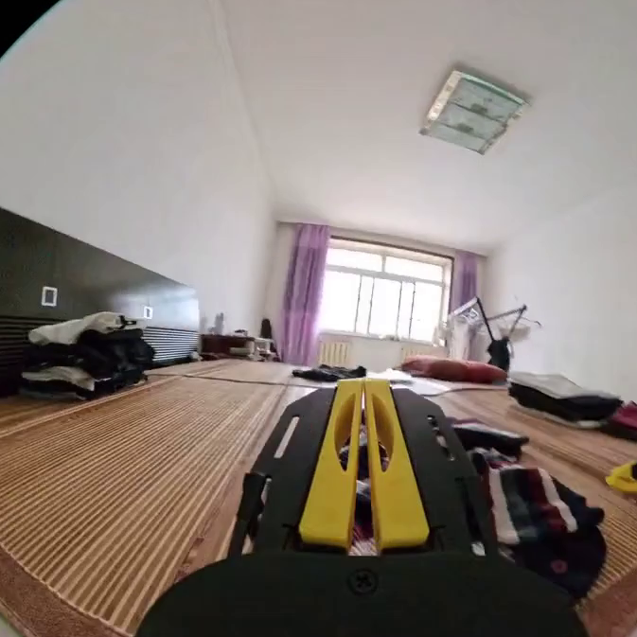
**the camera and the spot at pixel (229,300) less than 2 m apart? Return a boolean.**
false

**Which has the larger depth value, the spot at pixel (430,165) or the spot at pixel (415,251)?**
spot at pixel (415,251)

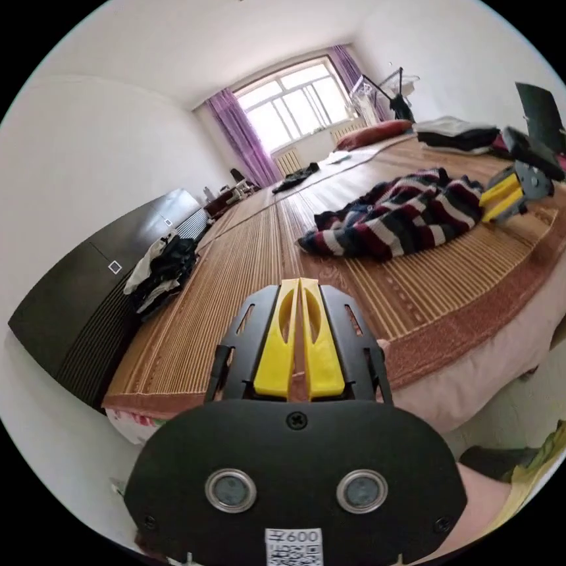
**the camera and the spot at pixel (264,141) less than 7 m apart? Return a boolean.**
true

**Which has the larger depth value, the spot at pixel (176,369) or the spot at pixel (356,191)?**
spot at pixel (356,191)

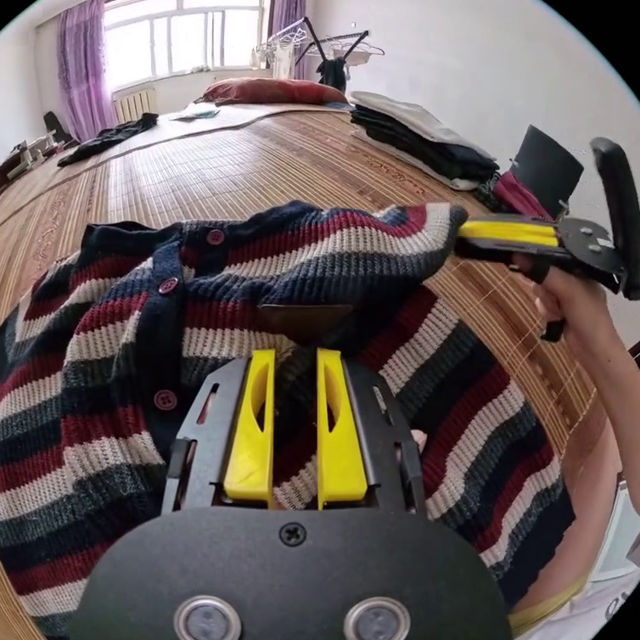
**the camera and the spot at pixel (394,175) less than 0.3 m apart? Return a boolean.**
false

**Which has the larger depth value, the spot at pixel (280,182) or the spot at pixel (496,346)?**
spot at pixel (280,182)

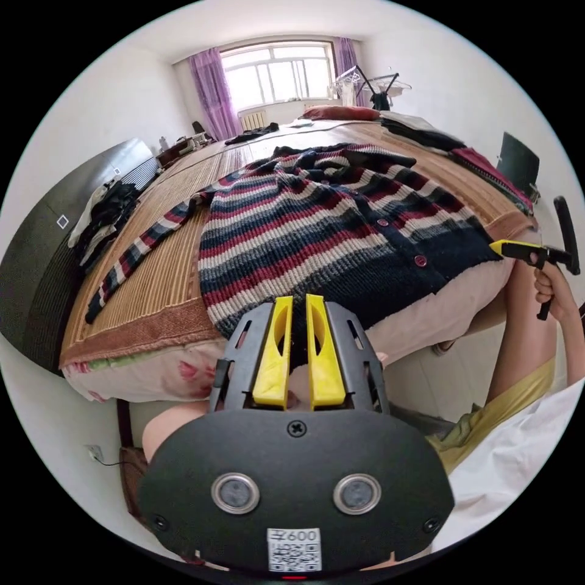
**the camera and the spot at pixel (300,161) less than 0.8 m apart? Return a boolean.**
true

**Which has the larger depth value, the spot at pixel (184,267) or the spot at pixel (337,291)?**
spot at pixel (184,267)

